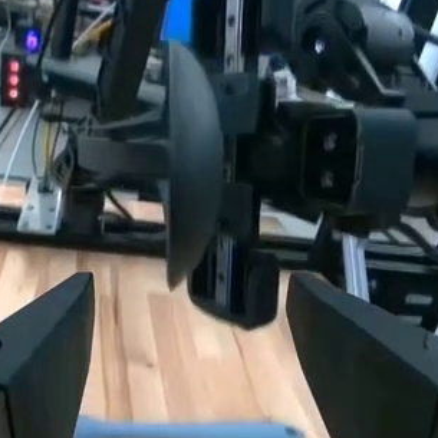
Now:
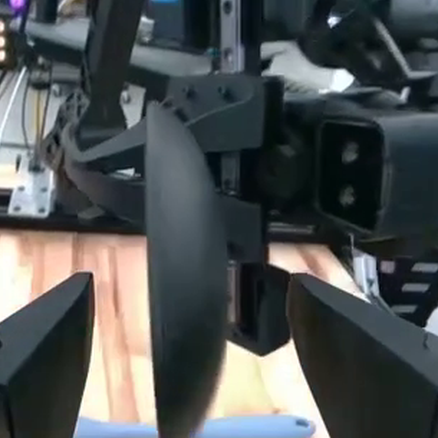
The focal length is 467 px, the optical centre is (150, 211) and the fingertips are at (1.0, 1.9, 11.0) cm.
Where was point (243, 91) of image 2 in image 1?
[241, 85]
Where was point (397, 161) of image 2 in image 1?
[367, 140]
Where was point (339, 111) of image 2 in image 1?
[322, 107]
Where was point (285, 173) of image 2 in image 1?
[274, 159]
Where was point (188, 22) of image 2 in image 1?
[197, 36]
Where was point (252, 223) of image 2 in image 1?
[244, 200]
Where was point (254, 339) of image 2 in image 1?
[242, 314]
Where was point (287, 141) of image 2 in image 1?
[278, 132]
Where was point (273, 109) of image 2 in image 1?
[267, 103]
